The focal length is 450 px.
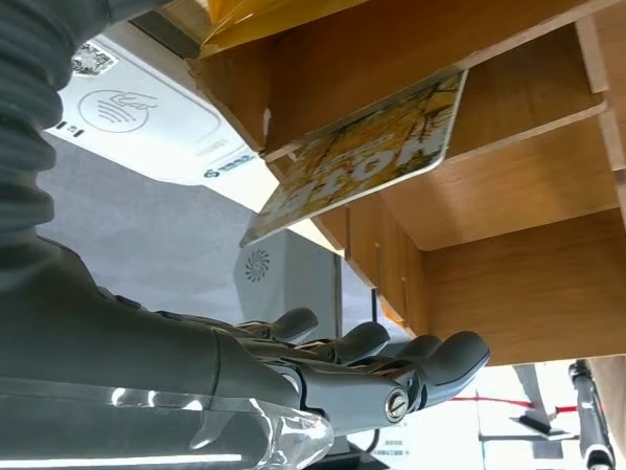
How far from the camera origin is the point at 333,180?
10.6 centimetres

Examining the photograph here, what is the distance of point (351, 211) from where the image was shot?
0.647 ft

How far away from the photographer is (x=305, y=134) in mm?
146

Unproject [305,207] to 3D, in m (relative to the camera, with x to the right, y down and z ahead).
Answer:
(-0.001, -0.006, 0.103)

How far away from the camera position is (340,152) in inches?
4.76

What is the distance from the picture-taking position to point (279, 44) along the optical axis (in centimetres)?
17.6

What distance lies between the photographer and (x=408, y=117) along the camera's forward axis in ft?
0.36

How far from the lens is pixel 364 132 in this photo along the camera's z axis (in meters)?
0.12

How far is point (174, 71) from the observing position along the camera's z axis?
204 mm

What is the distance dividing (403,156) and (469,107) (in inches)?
2.32

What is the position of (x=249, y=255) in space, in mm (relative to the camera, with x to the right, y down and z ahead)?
(-186, 63, 1363)

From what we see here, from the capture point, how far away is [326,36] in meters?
0.16

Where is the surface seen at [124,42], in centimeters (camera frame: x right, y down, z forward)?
(-7.5, -7.8, 18.9)
